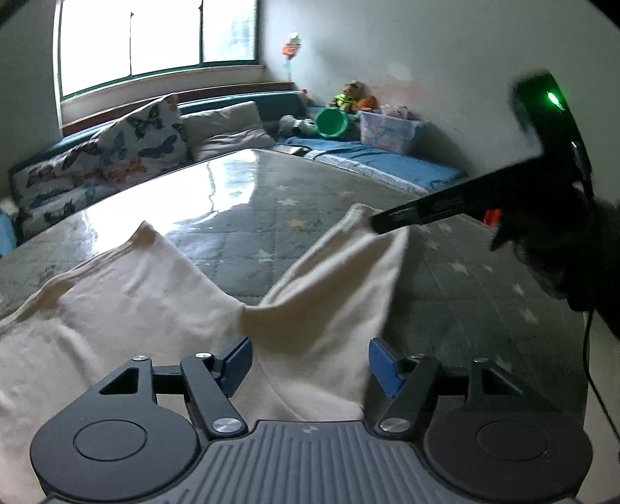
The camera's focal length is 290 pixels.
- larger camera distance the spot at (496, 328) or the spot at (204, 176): spot at (204, 176)
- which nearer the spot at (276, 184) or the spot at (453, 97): spot at (276, 184)
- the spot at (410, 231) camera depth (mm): 336
